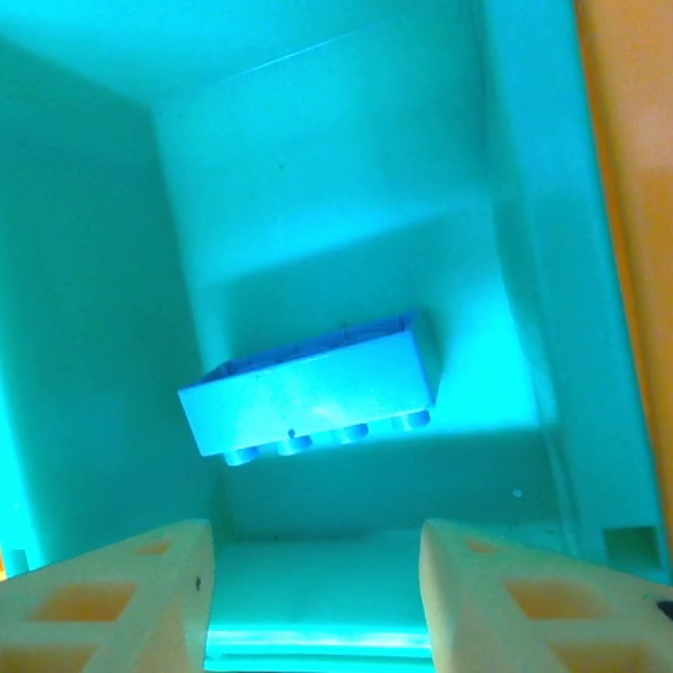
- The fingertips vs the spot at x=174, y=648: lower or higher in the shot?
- The fingertips are higher in the shot.
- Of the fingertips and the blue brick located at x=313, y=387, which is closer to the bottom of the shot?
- The fingertips are closer to the bottom edge than the blue brick located at x=313, y=387.
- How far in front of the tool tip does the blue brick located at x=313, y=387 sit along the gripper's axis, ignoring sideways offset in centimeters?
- 4.4 centimeters forward.
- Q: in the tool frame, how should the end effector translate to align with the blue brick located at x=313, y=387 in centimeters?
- Approximately 0.0 centimeters to the left and 0.5 centimeters up.
